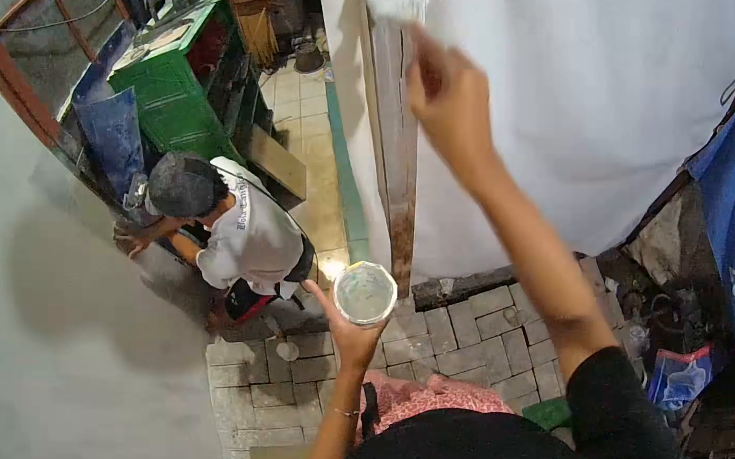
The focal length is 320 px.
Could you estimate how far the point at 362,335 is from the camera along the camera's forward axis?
1.500 feet

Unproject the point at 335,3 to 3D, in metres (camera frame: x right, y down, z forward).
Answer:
(-0.039, -0.251, 0.297)

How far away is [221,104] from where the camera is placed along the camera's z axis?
3.919ft

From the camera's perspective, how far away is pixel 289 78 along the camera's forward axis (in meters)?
2.17

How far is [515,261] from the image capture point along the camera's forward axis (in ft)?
0.98

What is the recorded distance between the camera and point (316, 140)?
193.8 cm

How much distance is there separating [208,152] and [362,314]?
934 mm

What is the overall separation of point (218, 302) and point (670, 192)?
220.7 cm

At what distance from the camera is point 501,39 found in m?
0.44

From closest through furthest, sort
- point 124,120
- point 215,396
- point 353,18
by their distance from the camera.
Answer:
point 353,18, point 124,120, point 215,396

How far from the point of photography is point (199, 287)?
1.32m

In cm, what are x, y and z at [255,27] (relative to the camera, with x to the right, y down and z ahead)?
(-82.0, -140.9, 186.3)

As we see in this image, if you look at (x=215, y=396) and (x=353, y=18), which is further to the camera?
(x=215, y=396)

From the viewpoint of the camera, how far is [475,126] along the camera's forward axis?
25.4 cm

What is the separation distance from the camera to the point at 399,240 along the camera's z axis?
85.6cm

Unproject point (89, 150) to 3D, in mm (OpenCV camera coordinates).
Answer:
(-965, -242, 780)

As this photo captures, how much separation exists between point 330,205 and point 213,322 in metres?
0.89

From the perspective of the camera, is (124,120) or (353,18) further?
(124,120)

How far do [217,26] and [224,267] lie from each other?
101.1 centimetres

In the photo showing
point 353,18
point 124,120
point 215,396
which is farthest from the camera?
point 215,396

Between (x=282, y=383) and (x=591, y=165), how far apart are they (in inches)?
58.43

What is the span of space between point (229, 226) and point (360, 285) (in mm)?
518
